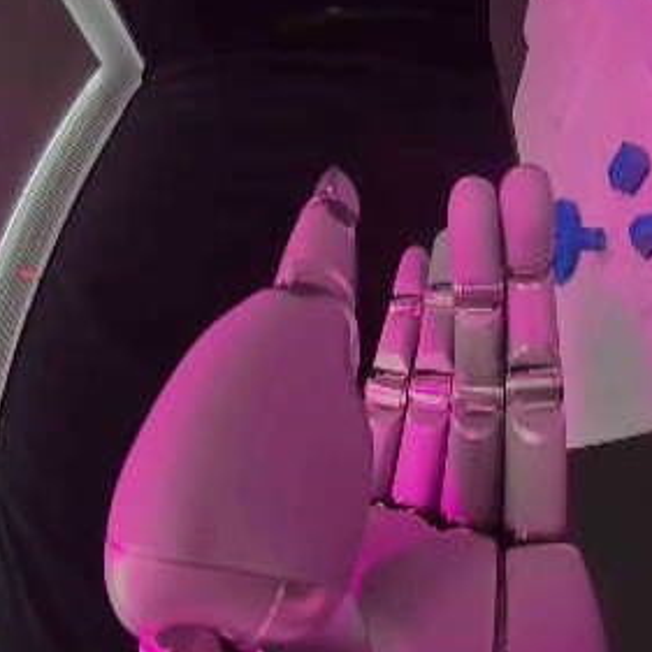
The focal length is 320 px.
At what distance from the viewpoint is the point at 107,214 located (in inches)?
41.59

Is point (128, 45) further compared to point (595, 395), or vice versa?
point (128, 45)

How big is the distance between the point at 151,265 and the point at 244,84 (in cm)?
64.3

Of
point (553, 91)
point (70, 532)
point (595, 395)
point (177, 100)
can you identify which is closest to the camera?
point (595, 395)

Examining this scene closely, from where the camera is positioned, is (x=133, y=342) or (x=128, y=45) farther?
(x=128, y=45)

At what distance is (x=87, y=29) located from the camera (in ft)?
3.369

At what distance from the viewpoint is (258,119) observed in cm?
94.0

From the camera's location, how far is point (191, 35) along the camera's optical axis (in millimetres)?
1184

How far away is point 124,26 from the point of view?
1169 millimetres

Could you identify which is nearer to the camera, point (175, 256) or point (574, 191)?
point (574, 191)

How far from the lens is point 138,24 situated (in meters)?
1.168

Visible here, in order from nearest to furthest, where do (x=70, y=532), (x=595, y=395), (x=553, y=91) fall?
(x=595, y=395) → (x=553, y=91) → (x=70, y=532)

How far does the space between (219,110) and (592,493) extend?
1277mm

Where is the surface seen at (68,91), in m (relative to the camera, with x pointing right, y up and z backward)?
(-1.281, 0.927, -1.072)

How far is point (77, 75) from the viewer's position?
1081 millimetres

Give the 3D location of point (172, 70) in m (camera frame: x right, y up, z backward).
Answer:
(-0.767, 1.019, -1.256)

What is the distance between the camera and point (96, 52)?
43.63 inches

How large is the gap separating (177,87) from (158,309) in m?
0.929

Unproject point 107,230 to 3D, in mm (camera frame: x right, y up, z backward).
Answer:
(-850, 294, -1026)

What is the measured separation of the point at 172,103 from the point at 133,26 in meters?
0.604

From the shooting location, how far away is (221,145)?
3.131ft

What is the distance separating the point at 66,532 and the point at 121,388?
1.527 ft

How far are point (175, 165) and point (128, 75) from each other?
0.848 m
